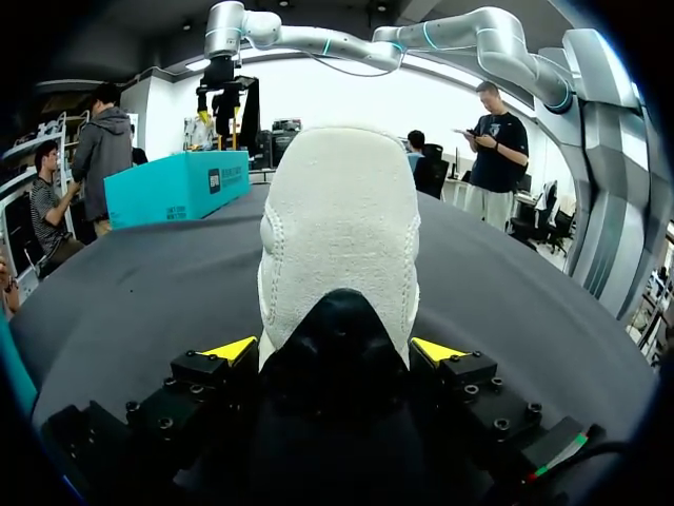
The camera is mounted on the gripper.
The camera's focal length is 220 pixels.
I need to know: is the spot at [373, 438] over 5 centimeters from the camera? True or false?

true

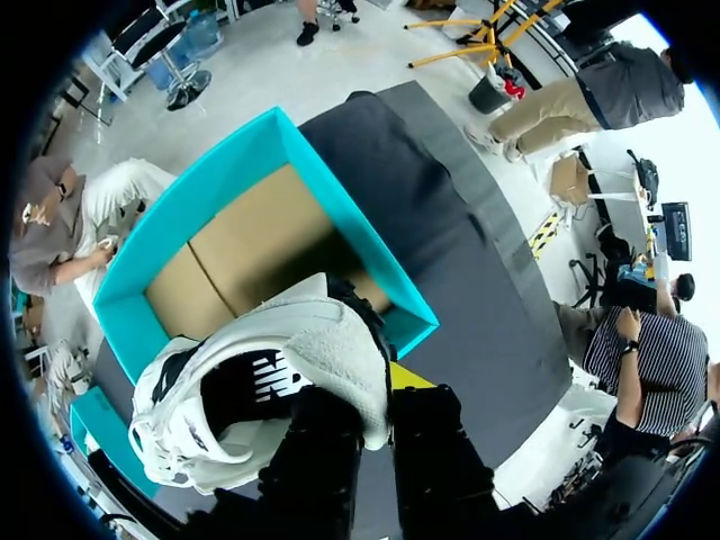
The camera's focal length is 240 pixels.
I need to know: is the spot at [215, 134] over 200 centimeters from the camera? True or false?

false

